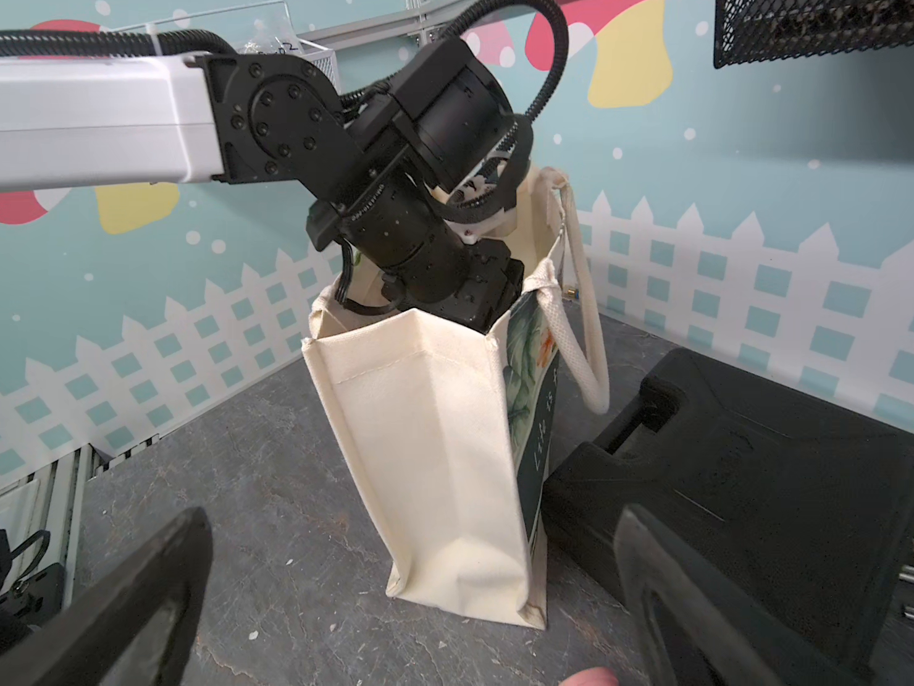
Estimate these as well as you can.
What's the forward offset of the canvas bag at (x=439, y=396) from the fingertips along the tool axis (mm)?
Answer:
Roughly 137 millimeters.
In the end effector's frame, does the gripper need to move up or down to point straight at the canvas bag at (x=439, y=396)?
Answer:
Move down.
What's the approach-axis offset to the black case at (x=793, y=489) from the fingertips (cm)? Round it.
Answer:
Around 15 centimeters to go.
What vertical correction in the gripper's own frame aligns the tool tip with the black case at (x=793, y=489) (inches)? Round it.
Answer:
The gripper should go 6 inches down.
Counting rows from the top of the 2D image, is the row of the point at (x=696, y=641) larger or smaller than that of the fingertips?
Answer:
The row number is larger for the point at (x=696, y=641).
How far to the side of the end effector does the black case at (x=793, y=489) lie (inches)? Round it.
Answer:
Looks like 11 inches to the right.
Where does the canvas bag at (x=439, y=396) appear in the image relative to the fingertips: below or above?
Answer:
In the image, the canvas bag at (x=439, y=396) is above the fingertips.
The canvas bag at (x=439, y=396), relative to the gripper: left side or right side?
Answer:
Right for the canvas bag at (x=439, y=396).
